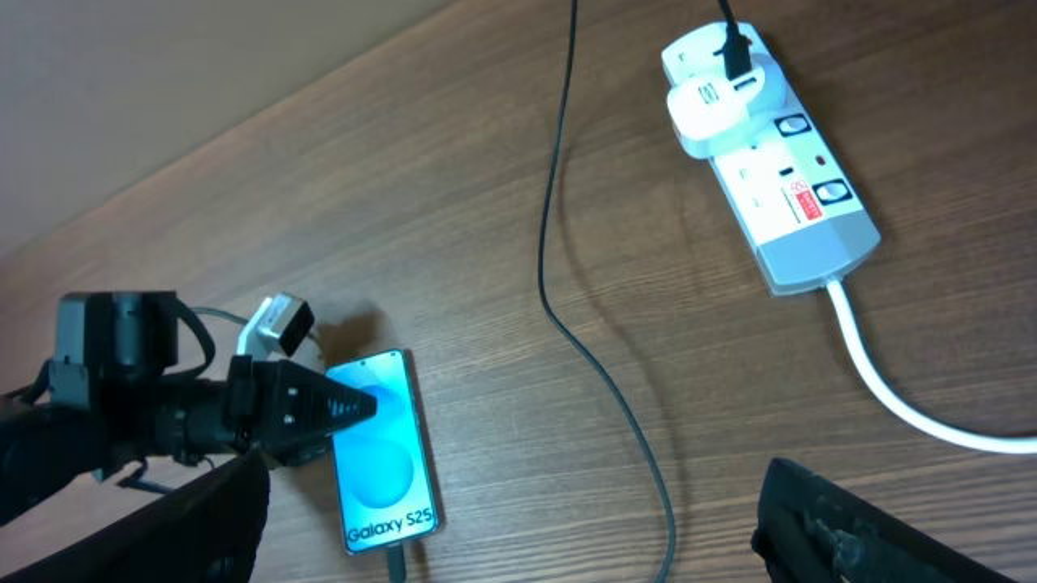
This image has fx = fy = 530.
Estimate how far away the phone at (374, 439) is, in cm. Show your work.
Real span ≈ 14.5 cm
Edge pixels: (358, 360), (395, 542)
Apparent span = √((395 − 358)² + (542 − 360)²) = 186 px
Depth = focal length × real span / apparent span = 530 × 14.5 / 186 = 41.3 cm
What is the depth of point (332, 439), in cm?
42.0
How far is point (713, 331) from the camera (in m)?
0.344
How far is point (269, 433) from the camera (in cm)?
35.9
